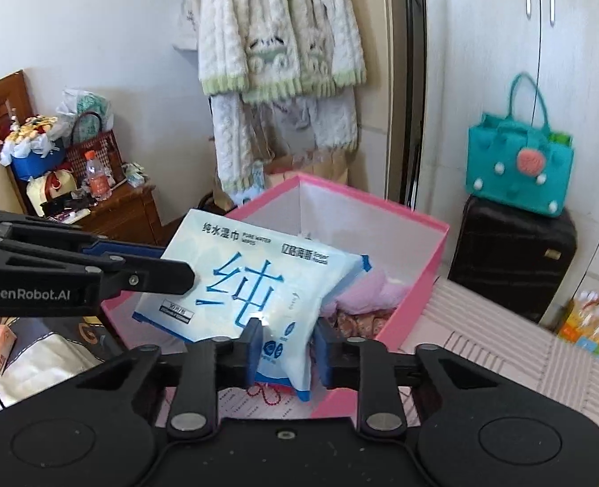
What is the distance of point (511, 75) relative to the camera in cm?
72.4

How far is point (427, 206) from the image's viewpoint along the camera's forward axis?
1.142 m

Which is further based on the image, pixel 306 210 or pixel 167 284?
pixel 306 210

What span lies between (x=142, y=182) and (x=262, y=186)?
1.570 ft

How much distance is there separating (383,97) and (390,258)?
0.953 meters

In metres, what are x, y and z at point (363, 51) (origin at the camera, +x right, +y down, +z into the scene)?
(0.241, -0.708, 1.064)

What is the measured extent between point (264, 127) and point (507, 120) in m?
1.122

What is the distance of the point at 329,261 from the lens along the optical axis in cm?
15.9

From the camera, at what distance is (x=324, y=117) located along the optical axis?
121.5cm

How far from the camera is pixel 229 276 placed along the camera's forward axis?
0.169m

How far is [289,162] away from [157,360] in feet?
4.023

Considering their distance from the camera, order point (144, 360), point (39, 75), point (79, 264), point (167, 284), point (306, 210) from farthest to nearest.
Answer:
point (39, 75), point (306, 210), point (167, 284), point (79, 264), point (144, 360)

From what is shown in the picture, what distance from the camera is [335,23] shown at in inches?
36.14

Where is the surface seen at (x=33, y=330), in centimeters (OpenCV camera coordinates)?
(-67.5, 21.7, 62.2)

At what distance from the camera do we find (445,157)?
1.002 m

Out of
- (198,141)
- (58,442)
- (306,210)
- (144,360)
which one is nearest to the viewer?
(58,442)

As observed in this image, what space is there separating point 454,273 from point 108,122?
134.9cm

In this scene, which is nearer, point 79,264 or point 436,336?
point 79,264

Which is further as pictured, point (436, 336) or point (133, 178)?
point (133, 178)

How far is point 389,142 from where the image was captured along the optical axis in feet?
4.026

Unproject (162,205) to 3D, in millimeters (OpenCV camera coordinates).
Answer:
(-663, -189, 1508)

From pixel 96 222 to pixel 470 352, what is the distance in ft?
3.523

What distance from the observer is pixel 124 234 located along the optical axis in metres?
1.036
